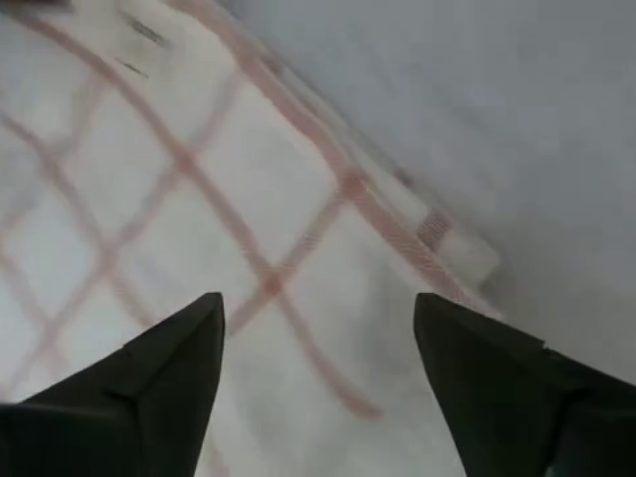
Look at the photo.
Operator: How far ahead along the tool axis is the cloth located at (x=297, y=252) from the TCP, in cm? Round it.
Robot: 4 centimeters
